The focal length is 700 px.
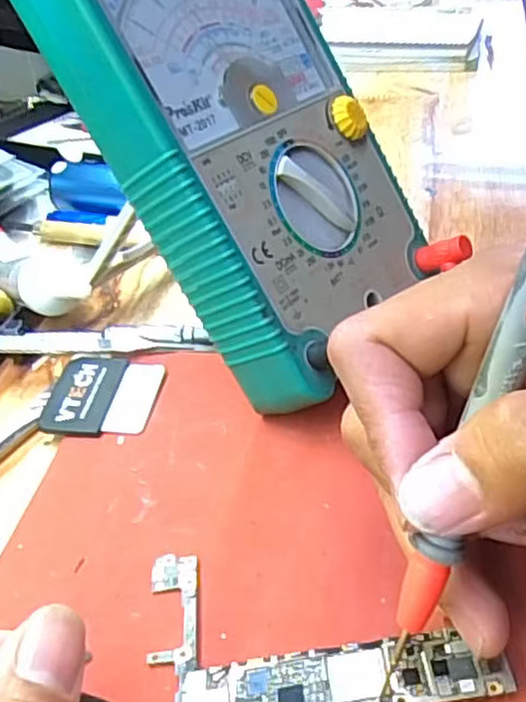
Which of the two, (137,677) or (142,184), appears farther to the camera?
(142,184)

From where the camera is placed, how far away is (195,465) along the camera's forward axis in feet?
0.81

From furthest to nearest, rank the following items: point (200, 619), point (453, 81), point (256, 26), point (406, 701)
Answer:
1. point (453, 81)
2. point (256, 26)
3. point (200, 619)
4. point (406, 701)

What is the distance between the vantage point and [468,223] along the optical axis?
1.203 ft

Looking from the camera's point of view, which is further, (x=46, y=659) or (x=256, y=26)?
(x=256, y=26)

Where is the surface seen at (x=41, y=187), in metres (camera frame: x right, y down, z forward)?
(-0.129, -0.096, 0.412)

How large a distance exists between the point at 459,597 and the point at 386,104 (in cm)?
41.8

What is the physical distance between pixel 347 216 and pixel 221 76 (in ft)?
0.22

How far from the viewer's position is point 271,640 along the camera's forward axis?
19.1cm

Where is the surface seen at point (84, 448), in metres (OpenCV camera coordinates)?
(-0.065, 0.035, 0.257)

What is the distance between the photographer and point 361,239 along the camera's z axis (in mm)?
263

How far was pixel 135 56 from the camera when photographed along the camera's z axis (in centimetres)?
21.6

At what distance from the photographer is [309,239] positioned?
0.25m

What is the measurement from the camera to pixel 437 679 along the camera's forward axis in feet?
0.58

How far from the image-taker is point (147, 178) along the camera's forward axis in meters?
0.22

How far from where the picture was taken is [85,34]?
0.688ft

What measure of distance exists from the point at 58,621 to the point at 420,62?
524mm

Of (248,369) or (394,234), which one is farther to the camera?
(394,234)

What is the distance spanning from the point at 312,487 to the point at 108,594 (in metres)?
0.07

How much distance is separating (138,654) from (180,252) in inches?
4.77

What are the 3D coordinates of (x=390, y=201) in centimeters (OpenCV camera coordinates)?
(5.1, -6.0, 27.8)

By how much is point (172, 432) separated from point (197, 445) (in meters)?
0.01

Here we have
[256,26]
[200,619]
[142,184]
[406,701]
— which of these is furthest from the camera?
[256,26]
